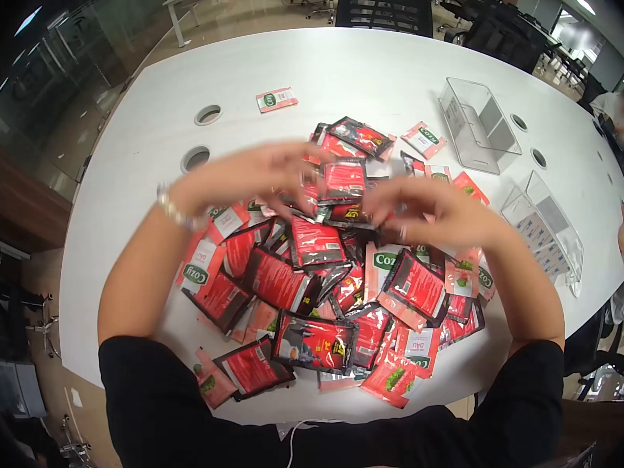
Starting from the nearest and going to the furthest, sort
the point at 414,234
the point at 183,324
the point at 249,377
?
the point at 414,234, the point at 249,377, the point at 183,324

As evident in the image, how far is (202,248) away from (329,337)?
0.700 feet

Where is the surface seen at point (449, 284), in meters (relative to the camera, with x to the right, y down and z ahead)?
(0.184, 0.069, 0.279)

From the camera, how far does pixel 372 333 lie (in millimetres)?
268

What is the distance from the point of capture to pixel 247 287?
30.0 cm

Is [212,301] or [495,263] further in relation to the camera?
[212,301]

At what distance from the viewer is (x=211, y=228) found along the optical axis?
0.330 meters

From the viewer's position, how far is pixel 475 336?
266 mm

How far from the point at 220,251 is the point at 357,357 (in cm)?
22.7

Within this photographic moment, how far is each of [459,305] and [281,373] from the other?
252 millimetres

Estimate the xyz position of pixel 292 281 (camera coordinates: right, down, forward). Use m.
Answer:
(-0.023, 0.055, 0.275)

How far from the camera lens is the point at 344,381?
260 mm

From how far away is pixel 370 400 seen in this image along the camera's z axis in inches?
9.72

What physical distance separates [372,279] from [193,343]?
0.255 m

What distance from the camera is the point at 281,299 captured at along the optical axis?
279mm

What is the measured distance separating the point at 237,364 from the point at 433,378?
0.868 ft

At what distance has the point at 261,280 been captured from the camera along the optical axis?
0.284 meters

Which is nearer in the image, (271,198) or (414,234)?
(414,234)

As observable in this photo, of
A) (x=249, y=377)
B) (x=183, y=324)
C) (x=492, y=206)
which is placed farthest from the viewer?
(x=492, y=206)

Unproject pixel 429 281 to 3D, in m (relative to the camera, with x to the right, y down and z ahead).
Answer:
(0.150, 0.061, 0.276)

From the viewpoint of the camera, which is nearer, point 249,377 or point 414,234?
point 414,234

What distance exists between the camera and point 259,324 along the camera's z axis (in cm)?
28.5

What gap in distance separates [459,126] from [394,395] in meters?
0.461
